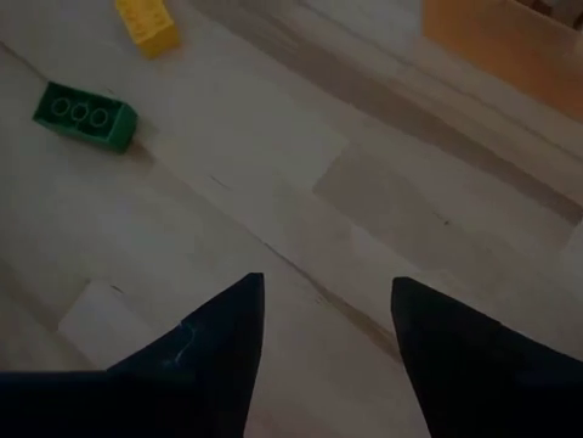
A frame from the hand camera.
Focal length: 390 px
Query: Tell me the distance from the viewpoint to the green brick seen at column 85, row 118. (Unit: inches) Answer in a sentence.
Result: The green brick seen at column 85, row 118 is at a depth of 10.7 inches.
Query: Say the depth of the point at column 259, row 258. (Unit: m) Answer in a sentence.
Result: The depth of the point at column 259, row 258 is 0.265 metres.
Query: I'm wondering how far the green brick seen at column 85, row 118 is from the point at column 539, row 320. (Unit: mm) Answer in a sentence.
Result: The direct distance between the point at column 539, row 320 and the green brick seen at column 85, row 118 works out to 323 millimetres.
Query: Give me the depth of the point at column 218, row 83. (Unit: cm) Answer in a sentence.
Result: The point at column 218, row 83 has a depth from the camera of 29.4 centimetres.
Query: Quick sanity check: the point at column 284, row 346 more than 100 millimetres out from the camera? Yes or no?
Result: Yes
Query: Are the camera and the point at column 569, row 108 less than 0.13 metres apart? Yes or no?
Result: No
